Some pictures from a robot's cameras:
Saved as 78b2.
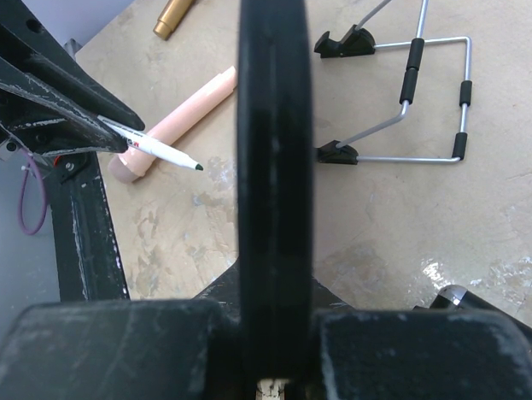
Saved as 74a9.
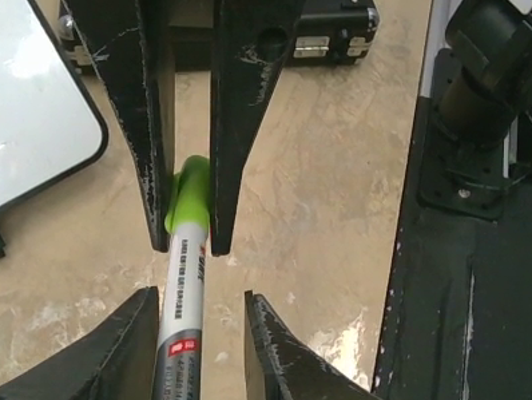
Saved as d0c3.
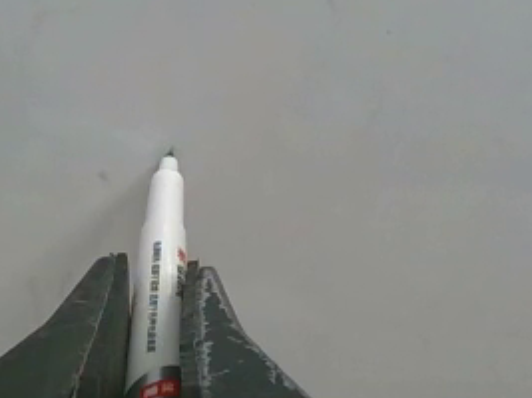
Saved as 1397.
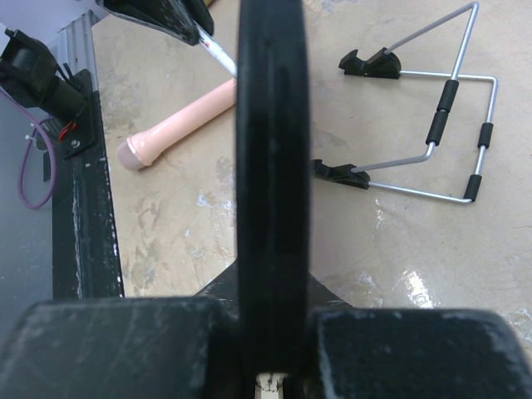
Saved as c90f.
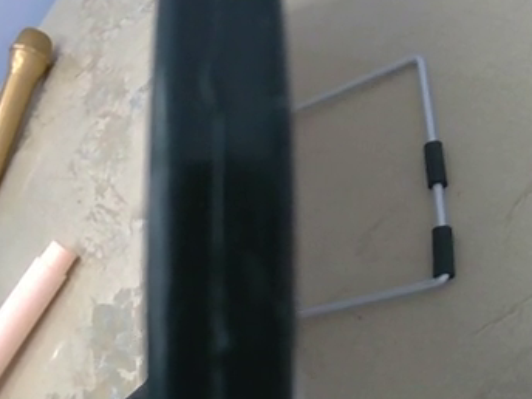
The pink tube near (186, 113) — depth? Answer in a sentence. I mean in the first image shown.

That's 476 mm.

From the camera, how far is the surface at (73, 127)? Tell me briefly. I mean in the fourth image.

578 mm, roughly.

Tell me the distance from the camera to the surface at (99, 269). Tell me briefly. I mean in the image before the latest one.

450 mm, roughly.

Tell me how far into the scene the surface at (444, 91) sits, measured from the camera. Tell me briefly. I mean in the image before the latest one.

About 259 mm from the camera.

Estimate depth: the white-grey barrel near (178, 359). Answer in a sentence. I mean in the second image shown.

That's 112 mm.

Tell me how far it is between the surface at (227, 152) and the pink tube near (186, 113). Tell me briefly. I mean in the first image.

Around 85 mm.

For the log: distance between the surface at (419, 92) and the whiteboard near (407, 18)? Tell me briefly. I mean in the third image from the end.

About 23 mm, straight-line.

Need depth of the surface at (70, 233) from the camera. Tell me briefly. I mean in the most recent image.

About 549 mm from the camera.

